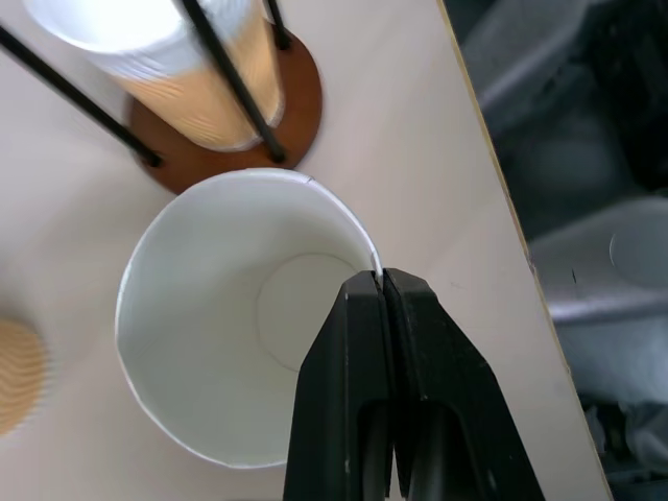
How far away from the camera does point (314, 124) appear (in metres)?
0.206

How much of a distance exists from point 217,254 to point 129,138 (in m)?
0.091

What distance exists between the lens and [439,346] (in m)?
0.066

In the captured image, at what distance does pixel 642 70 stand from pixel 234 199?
332mm

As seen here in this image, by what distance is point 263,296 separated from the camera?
0.165 m

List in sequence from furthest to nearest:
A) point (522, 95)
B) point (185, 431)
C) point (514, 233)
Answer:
point (522, 95) > point (514, 233) > point (185, 431)

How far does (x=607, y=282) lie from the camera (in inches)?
12.21

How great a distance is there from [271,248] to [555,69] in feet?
1.080

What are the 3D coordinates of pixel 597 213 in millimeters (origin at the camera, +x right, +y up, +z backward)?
(209, 31, -323)

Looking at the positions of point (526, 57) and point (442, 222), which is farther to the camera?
point (526, 57)

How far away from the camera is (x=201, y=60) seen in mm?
138

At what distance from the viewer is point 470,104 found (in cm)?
20.9

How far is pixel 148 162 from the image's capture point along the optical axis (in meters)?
0.207

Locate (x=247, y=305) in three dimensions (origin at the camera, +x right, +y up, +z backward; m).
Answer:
(-0.033, -0.020, -0.159)

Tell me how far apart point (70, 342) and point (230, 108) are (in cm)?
14.0

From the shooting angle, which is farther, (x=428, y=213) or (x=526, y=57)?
(x=526, y=57)

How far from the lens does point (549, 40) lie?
1.089 feet

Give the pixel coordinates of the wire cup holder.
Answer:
[303,102]
